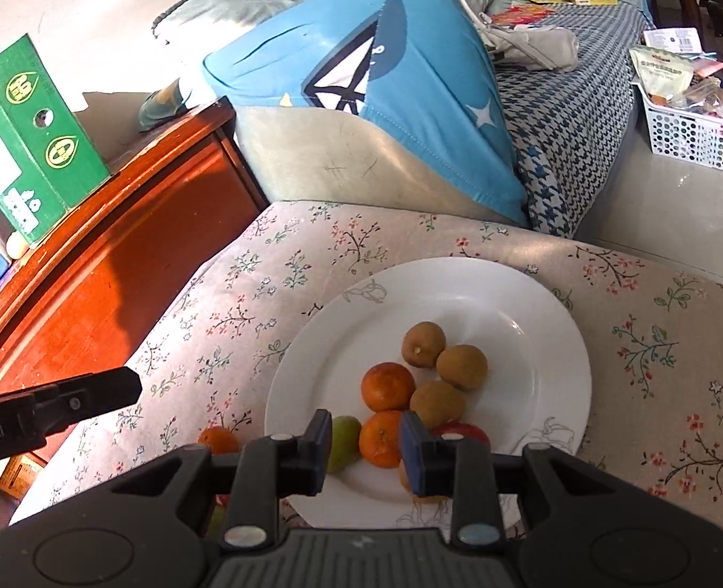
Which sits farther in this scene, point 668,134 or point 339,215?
point 668,134

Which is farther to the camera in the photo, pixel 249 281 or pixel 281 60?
pixel 249 281

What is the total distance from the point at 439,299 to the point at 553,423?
0.404 ft

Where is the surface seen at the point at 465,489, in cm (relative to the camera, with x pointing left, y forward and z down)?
(-2.0, 6.9, 3.8)

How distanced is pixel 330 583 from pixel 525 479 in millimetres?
52

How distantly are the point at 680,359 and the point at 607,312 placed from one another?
2.36 inches

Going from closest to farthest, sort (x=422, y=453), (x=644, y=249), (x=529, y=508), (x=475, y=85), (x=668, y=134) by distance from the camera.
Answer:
(x=529, y=508), (x=422, y=453), (x=475, y=85), (x=644, y=249), (x=668, y=134)

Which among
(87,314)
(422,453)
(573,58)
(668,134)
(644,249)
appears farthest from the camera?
(668,134)

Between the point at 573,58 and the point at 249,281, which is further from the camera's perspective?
the point at 573,58

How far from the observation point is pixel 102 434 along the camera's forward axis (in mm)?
329

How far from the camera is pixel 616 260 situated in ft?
0.807

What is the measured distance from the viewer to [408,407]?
21.9 centimetres

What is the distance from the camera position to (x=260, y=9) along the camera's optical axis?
60.0 cm

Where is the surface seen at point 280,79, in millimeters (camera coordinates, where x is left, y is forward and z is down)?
(78, 342, -210)

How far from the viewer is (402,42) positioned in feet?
0.808

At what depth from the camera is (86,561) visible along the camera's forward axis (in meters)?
0.039

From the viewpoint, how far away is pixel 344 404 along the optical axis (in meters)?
0.251

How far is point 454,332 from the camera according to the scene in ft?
0.845

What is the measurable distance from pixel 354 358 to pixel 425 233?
13.1 centimetres

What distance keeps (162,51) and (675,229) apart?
1099 mm

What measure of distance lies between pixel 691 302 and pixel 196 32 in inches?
30.19

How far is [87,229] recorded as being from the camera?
1.098ft

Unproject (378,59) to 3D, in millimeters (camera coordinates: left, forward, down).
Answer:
(-13, 267, -180)
